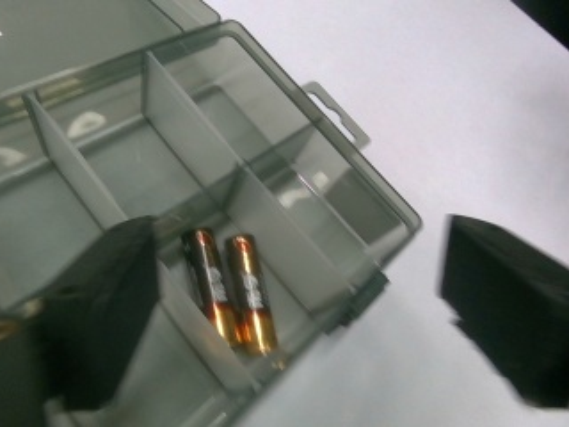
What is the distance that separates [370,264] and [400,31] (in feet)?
0.65

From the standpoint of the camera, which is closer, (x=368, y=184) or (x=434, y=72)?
(x=368, y=184)

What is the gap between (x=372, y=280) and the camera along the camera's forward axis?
149 millimetres

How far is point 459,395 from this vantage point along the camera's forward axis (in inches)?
7.29

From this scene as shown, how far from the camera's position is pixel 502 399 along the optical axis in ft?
0.63

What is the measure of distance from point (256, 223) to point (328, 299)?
0.140 feet

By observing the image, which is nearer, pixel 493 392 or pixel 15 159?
pixel 15 159

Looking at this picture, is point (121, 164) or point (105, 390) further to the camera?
point (121, 164)

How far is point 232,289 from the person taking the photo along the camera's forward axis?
159 millimetres

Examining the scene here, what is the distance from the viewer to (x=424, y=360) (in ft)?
0.61

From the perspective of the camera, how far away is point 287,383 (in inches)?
6.29

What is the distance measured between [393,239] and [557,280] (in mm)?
103

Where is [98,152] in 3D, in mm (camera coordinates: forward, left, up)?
(172, 85, 28)

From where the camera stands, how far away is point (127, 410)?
0.445ft

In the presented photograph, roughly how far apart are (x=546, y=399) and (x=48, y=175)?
179mm

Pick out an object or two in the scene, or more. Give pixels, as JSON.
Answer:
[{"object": "clear box", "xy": [349, 189]}]

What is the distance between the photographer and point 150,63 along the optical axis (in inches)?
6.15

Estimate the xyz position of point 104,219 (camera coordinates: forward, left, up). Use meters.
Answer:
(0.149, 0.071, -0.002)
